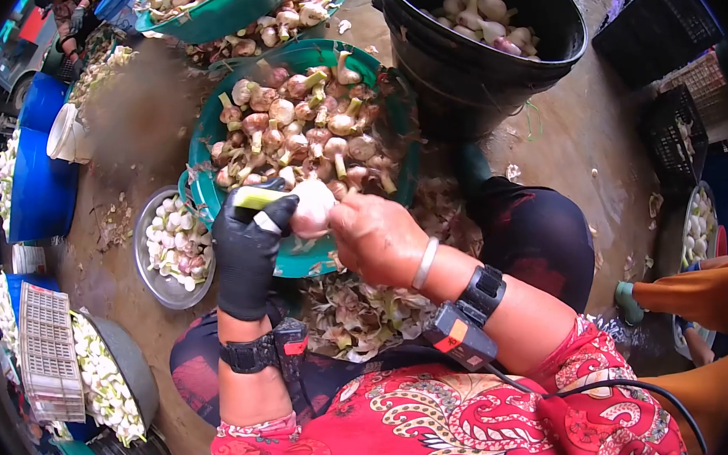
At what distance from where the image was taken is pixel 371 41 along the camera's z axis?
686mm

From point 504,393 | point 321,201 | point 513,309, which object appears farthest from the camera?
point 321,201

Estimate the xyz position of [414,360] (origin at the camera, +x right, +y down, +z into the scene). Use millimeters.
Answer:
(66, 171, 312)

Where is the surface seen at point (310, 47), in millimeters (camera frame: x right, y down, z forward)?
(-127, -434, 533)

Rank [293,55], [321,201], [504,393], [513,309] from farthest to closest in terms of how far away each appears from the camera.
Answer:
[293,55]
[321,201]
[513,309]
[504,393]

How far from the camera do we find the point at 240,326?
0.762 feet

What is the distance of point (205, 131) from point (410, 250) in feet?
2.02

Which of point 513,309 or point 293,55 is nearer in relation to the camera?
point 513,309

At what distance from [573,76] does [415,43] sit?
2.524ft

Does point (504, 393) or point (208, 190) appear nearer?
point (504, 393)

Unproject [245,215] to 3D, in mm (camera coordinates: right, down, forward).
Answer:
(-116, -12, 245)

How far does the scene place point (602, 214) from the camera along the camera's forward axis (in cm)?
60.8

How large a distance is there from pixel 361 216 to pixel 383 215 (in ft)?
0.07

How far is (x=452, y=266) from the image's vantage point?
23.4 centimetres

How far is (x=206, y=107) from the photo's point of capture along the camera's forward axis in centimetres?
54.5

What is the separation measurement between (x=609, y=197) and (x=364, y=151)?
0.82 meters

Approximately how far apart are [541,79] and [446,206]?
0.39 meters

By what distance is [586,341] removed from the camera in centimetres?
17.1

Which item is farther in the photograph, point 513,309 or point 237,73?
point 237,73

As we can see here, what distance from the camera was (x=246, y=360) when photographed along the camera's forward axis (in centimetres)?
22.9

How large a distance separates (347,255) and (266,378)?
16.1 centimetres

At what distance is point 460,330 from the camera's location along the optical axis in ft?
0.65

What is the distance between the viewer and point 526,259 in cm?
25.2
